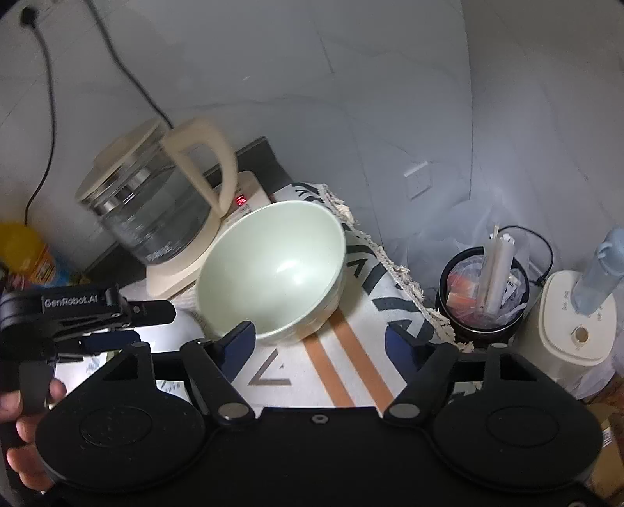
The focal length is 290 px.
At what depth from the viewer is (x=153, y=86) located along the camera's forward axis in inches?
12.75

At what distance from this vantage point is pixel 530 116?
0.486m

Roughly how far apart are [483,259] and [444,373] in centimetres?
63.8

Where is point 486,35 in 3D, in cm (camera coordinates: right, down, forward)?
(38.0, -50.6, 42.8)

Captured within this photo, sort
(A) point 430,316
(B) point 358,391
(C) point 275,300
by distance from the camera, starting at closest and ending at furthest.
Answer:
1. (B) point 358,391
2. (A) point 430,316
3. (C) point 275,300

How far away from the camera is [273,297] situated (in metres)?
0.308

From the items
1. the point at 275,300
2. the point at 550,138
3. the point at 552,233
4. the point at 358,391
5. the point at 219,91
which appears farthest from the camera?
the point at 552,233

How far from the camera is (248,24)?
32.5cm

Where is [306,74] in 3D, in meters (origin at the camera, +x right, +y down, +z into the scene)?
(-0.023, -0.314, 0.426)

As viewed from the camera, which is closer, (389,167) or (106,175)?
(106,175)

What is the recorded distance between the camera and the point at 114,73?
275 mm

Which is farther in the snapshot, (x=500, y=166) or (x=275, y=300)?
(x=500, y=166)

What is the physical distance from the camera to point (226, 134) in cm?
43.4

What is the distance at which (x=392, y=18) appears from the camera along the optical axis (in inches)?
15.83

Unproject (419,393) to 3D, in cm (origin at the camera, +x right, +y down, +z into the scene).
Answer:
(2.4, 3.3, 6.2)

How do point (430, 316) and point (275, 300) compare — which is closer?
point (430, 316)

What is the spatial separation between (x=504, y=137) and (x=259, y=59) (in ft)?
2.077

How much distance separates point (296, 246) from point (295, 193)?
129mm

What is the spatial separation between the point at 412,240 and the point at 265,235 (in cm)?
61.7

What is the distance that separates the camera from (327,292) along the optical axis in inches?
8.21

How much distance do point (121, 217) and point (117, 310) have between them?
0.651ft

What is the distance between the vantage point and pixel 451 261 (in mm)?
665

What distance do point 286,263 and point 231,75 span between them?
0.314 metres
